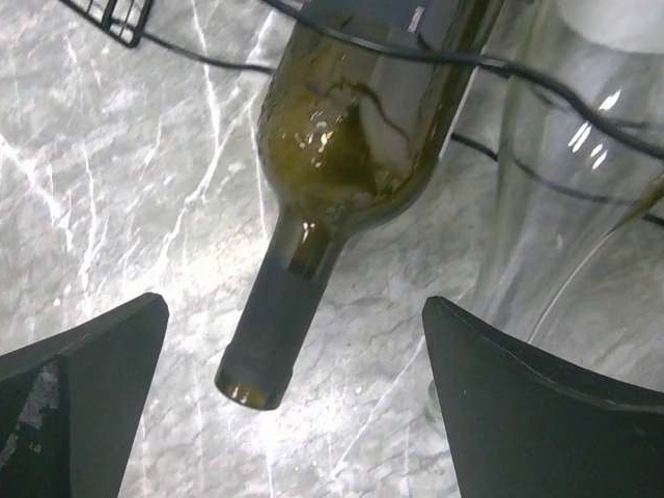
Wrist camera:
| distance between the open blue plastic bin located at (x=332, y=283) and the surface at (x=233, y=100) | open blue plastic bin not found |
